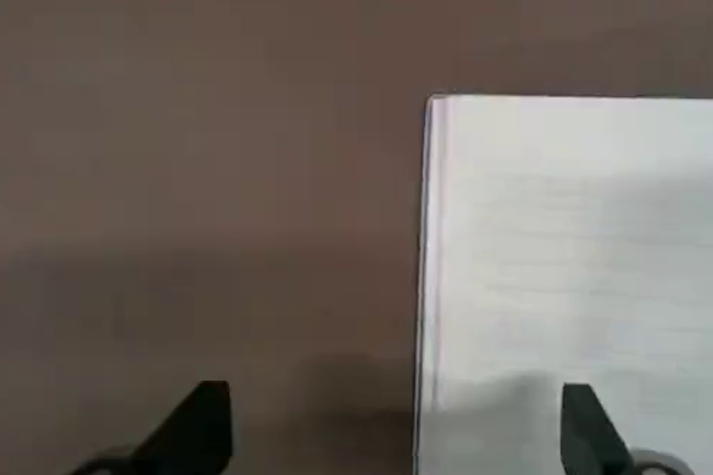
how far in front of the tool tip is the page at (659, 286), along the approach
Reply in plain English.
Still 1.7 centimeters.

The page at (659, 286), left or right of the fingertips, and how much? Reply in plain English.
From here, 7.7 centimeters to the right.

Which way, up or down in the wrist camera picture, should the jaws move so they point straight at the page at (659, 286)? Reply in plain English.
Direction: up.

